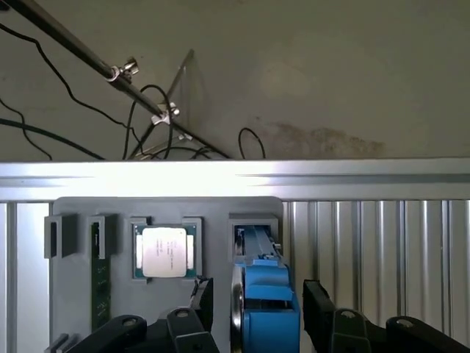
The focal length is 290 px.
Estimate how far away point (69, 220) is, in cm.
24.7
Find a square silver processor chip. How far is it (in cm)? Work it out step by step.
Location: (165, 259)
Edge pixels: (165, 227), (165, 276)
Apparent size = 276 − 227 = 49 px
Physical size ≈ 4.2 cm
Depth = focal length × physical size / apparent size = 290 × 4.2 / 49 = 24.9 cm
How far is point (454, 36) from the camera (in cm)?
110.3
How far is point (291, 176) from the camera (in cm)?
26.4
